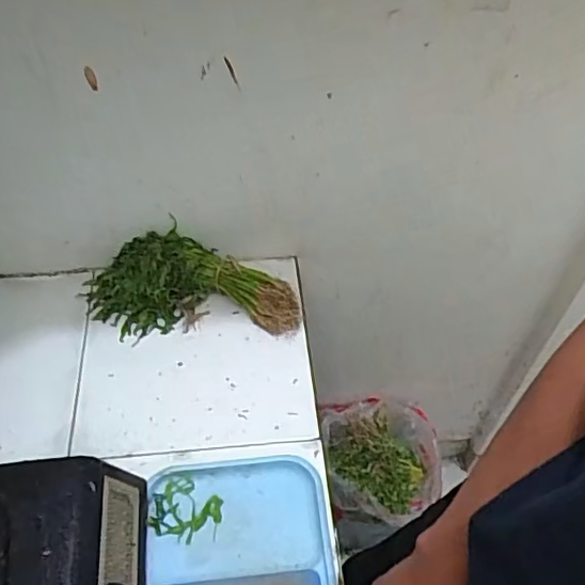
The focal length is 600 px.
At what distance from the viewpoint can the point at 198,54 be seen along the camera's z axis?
2.078 ft

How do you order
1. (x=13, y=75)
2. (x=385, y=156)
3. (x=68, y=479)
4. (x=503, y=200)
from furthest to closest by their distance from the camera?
(x=503, y=200) > (x=385, y=156) > (x=13, y=75) > (x=68, y=479)

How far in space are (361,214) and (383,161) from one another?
9.3 cm

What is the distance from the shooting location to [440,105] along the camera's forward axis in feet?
2.419

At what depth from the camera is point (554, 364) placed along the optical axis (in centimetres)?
45.5

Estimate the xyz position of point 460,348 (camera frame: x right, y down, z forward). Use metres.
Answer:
(0.318, 0.106, 1.135)

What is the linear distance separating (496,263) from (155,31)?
0.614 meters

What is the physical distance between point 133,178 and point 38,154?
0.112m

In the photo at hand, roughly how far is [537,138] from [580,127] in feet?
0.175

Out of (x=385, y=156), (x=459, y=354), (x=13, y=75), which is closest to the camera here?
(x=13, y=75)

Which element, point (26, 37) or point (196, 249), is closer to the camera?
point (26, 37)

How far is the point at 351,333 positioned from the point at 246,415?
0.373 metres

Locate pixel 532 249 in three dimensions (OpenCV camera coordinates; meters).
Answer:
(0.371, -0.067, 0.930)

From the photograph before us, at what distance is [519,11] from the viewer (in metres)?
0.653

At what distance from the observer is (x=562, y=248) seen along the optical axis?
93.2cm

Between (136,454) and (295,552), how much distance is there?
8.60 inches

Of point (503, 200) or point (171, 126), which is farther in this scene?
point (503, 200)

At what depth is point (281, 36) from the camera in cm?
62.9

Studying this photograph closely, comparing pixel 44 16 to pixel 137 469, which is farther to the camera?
pixel 137 469

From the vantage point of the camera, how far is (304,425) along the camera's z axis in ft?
2.425

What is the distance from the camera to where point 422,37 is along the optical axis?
26.05 inches

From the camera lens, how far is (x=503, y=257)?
94.2cm

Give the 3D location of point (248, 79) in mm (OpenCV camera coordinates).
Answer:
(-49, -238, 670)
